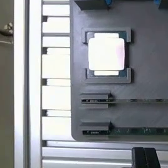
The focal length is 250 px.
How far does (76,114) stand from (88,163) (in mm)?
68

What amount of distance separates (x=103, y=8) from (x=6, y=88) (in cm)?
106.6

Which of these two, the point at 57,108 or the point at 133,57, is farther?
the point at 57,108

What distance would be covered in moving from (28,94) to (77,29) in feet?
0.347

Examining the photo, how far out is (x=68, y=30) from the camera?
319 millimetres

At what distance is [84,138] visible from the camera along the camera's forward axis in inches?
12.33

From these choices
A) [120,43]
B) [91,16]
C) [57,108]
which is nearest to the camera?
[120,43]

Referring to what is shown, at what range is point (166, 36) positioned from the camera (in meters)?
0.285

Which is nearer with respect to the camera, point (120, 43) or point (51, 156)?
point (120, 43)

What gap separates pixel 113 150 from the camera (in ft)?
1.027

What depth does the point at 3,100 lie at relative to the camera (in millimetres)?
1286

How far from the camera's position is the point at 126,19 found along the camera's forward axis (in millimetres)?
295

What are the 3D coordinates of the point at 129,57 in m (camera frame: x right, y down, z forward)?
(0.055, -0.032, 0.296)

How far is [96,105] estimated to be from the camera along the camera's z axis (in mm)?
283

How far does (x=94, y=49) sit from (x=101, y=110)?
7.5 cm

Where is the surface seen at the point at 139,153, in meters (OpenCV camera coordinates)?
(0.032, 0.041, 0.139)

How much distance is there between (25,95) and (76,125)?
7.9 cm

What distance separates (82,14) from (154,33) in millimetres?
91

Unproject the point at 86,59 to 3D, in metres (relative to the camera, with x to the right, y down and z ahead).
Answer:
(0.003, -0.030, 0.307)

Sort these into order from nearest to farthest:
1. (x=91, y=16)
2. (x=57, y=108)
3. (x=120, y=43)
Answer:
(x=120, y=43), (x=91, y=16), (x=57, y=108)

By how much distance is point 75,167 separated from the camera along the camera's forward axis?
0.325m

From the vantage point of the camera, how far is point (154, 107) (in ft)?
0.954

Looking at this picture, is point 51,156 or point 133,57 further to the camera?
point 51,156
